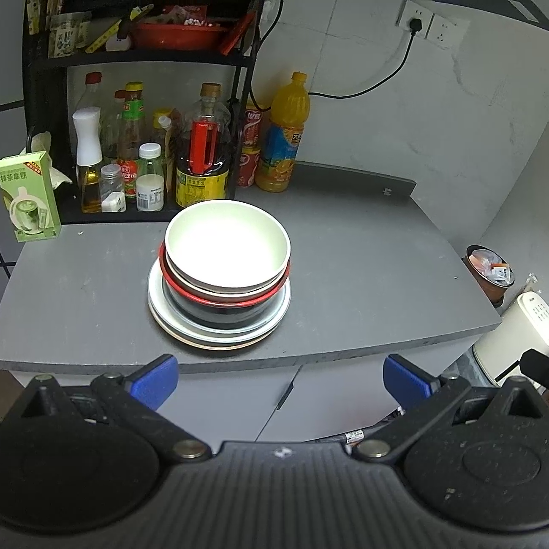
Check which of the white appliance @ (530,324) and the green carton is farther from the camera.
The white appliance
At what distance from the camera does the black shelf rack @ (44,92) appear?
40.7 centimetres
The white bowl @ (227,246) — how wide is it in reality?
14.9 centimetres
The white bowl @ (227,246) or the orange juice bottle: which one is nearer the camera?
The white bowl
